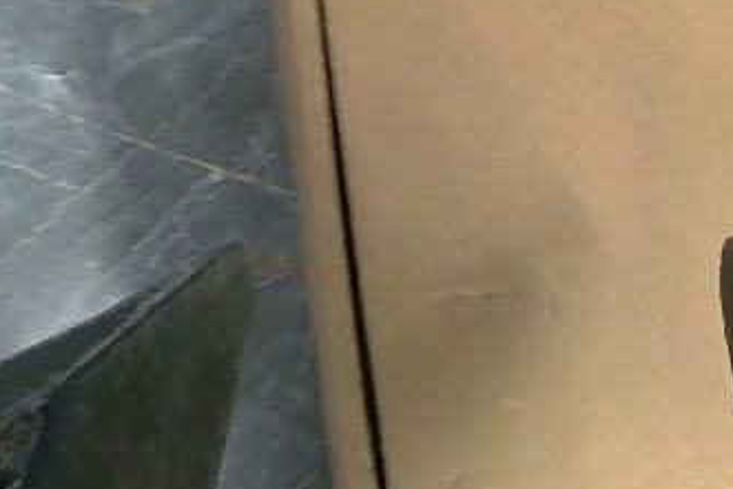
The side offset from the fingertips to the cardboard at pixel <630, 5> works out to 0.033 metres right.
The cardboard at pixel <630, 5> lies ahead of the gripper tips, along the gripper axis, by 0.060 metres.
